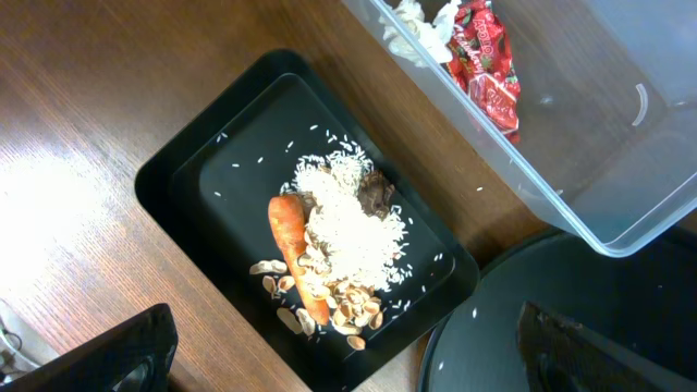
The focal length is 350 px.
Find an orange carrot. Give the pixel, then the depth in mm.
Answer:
(291,235), 319 mm

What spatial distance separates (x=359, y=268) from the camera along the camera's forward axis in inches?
13.35

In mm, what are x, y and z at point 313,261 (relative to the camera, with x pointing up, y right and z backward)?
(-60, -34, -327)

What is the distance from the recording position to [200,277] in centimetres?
34.4

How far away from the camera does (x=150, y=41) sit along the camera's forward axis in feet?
1.062

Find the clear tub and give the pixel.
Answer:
[610,207]

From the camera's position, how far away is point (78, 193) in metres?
0.337

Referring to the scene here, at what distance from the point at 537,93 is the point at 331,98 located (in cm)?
19.2

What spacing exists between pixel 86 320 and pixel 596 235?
0.467 m

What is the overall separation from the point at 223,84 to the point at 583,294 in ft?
1.308

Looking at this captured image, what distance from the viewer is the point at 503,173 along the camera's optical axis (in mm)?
313

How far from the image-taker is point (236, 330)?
34.8cm

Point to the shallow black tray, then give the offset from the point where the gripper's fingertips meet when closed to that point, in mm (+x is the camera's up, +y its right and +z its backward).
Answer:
(196, 163), offset (65, -143, -238)

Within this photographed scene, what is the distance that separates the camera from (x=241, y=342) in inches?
13.76

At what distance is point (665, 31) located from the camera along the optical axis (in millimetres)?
291

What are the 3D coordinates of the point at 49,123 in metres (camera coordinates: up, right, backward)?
(0.070, -0.284, -0.331)

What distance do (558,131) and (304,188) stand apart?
0.804 ft

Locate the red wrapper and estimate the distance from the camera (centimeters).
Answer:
[486,60], 31.2 centimeters
